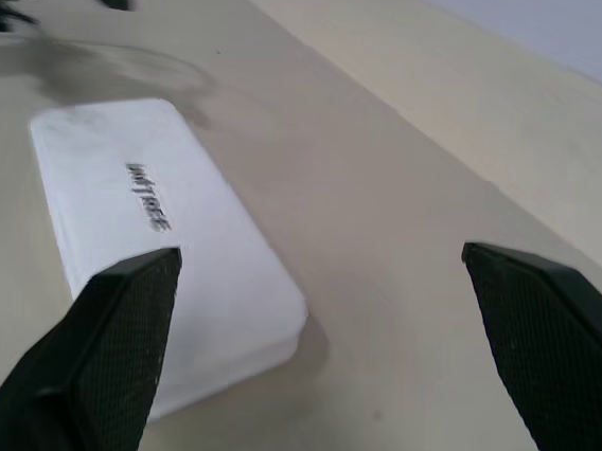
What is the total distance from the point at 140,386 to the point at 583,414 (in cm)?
7.2

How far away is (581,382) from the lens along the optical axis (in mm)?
63

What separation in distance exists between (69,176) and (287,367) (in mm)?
139

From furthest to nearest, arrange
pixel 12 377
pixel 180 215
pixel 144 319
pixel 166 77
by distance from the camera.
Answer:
pixel 166 77 > pixel 180 215 > pixel 144 319 > pixel 12 377

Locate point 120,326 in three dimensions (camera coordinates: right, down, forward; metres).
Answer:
(-0.029, 0.016, 0.066)

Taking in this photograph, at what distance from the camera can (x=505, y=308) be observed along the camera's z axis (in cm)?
8.4

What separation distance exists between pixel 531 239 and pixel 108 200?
0.849ft

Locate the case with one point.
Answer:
[159, 244]

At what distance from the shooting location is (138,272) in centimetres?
7.6

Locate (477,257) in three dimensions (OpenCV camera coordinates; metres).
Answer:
(0.040, 0.007, 0.097)

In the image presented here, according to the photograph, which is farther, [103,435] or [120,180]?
[120,180]

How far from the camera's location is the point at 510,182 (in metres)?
0.333

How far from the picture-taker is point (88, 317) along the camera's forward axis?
0.063 meters

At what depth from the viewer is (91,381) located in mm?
58

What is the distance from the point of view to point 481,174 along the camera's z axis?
1.100 ft

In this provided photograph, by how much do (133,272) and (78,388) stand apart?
0.079 ft

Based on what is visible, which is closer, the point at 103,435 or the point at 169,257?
the point at 103,435

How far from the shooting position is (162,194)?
202 mm
